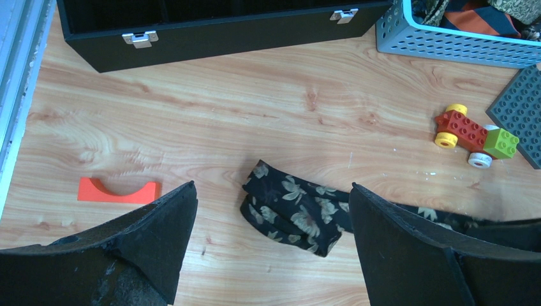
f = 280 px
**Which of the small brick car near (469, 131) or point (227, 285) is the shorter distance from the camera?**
point (227, 285)

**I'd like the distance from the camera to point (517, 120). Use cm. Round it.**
about 43 cm

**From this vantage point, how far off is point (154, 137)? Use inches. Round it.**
about 13 in

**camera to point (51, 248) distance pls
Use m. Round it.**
about 0.06 m

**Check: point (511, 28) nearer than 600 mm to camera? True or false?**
true

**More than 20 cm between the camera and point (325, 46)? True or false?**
true

